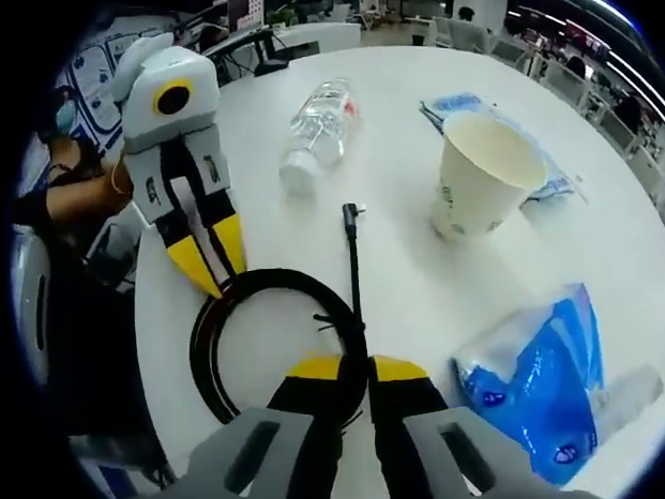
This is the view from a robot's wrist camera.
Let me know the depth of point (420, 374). The depth is 81mm.
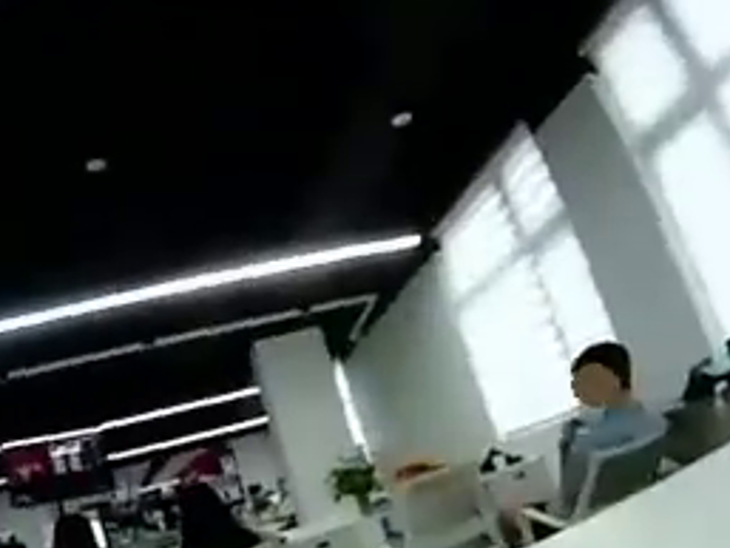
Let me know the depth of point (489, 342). The depth is 4686mm.
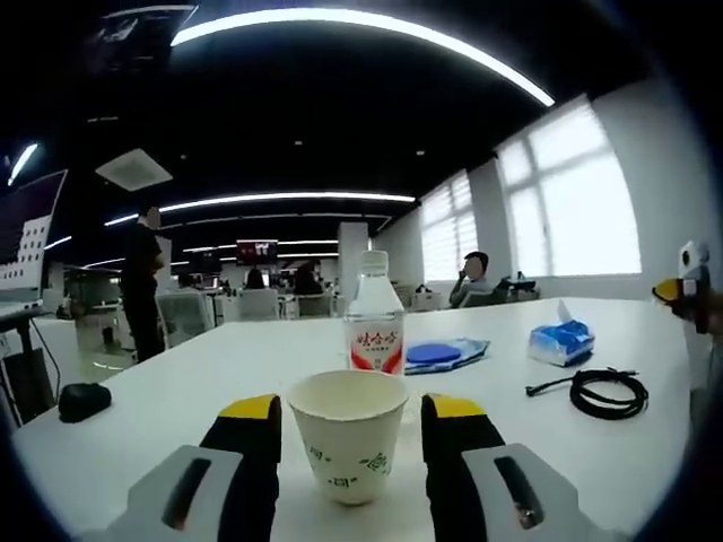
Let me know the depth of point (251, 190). The depth is 4310mm.
